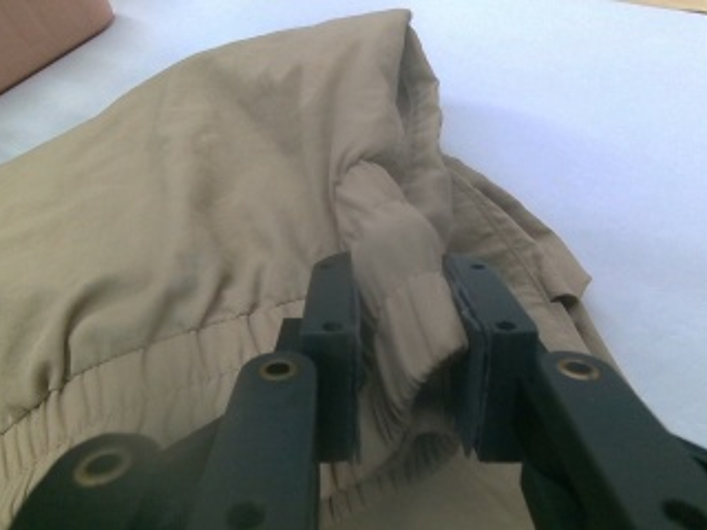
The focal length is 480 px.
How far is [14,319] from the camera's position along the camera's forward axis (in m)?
0.160

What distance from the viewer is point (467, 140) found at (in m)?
0.251

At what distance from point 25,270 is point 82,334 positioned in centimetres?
5.3

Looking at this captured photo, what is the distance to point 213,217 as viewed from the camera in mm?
168

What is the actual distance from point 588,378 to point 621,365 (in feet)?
0.398

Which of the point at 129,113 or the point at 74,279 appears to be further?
the point at 129,113

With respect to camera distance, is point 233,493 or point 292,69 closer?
point 233,493

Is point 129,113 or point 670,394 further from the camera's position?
point 129,113

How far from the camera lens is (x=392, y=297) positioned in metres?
0.094

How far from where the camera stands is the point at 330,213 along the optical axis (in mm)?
148

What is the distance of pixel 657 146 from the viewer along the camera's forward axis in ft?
0.741

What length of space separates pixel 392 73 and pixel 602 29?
0.658 feet

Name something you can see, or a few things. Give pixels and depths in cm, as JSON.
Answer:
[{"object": "stretchy waistband", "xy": [162, 365], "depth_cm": 13.3}]

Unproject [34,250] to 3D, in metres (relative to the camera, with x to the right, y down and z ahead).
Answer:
(-0.121, -0.005, 0.180)

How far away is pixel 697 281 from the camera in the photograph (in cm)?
18.2

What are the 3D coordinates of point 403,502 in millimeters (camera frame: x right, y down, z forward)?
(15, 73, 147)

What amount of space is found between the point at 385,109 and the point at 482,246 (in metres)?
0.073

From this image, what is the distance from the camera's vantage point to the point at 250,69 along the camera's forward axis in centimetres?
19.0
